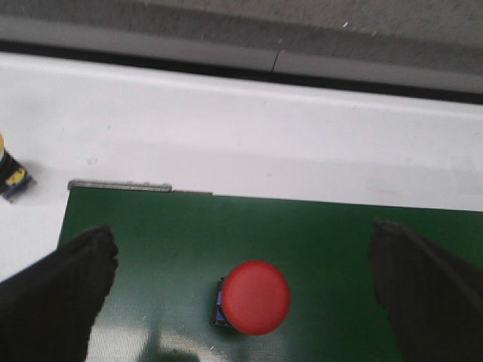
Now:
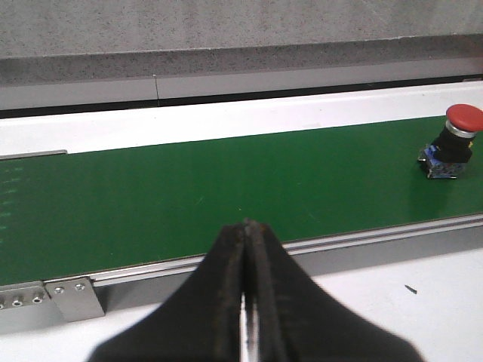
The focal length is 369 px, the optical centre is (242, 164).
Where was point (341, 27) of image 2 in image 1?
out of view
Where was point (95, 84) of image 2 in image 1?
[202, 44]
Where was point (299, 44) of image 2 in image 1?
out of view
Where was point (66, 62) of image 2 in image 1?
[174, 17]
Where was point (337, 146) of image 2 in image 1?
out of view
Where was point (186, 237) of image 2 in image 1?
out of view
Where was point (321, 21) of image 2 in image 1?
out of view
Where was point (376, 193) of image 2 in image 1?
out of view
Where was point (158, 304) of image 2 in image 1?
out of view
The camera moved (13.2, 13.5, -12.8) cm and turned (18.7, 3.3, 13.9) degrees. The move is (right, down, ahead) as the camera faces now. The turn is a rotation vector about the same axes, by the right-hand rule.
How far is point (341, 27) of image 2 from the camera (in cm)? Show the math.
Same point in image 1: out of view, so can't triangulate
Depth ≈ 58.7 cm
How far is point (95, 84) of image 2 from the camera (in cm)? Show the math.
Same point in image 1: (202, 44)
Lens distortion: small
Corrected for the turn = (202, 44) rotated by (-18.7, -3.3, -13.9) degrees = (170, 182)
Shift in y = 182 - 84 = 98 px
Pixels from centre = 182 - 164 = 18 px
Depth = (focal length * move down - pixels from centre * move ahead) / shift = (369 * 13.5 - 18 * (-12.8)) / 98 = (4981.5 - (-230.4)) / 98 = 5211.9 / 98 = 53.2 cm
